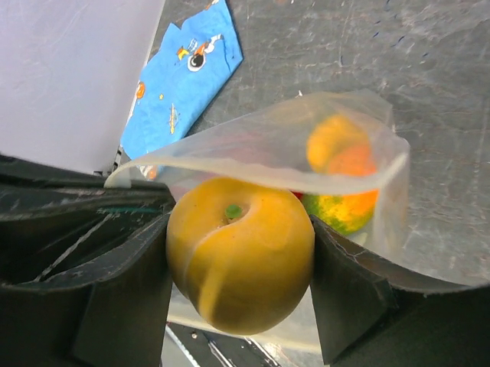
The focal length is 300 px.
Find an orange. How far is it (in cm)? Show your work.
Location: (240, 237)
Edges: (222, 330), (254, 184)
Apparent size = √((254 - 222)² + (330 - 184)²) = 149 px
Real size ≈ 5.5 cm
Depth = focal length × real size / apparent size = 300 × 5.5 / 149 = 11.1 cm
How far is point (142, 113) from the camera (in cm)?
57.9
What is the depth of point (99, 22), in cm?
55.4
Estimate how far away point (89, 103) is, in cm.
61.7
